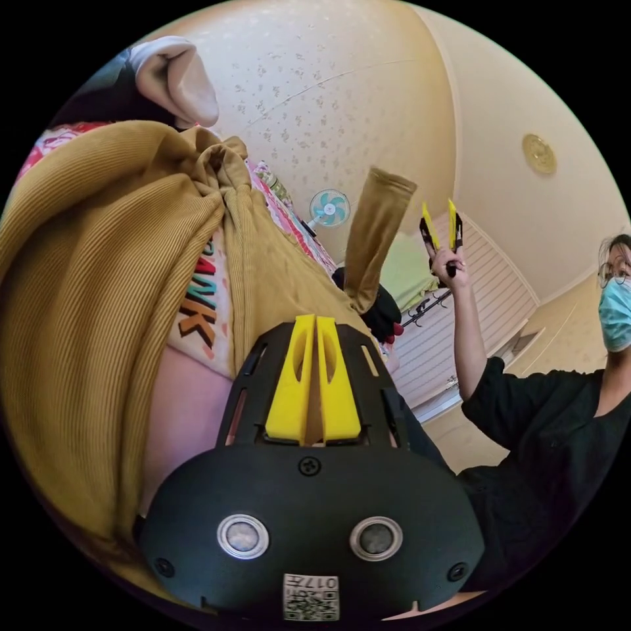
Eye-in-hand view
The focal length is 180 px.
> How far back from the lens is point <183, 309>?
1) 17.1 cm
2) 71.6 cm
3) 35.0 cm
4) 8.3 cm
4
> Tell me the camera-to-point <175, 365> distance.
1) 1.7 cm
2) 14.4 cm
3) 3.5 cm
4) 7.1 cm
4
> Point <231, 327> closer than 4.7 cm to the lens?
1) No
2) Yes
1
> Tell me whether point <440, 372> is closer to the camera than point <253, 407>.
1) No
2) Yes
1
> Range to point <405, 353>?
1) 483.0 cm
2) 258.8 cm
2
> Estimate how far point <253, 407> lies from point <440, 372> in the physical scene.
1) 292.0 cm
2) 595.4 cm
1
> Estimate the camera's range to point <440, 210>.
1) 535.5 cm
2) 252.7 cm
2
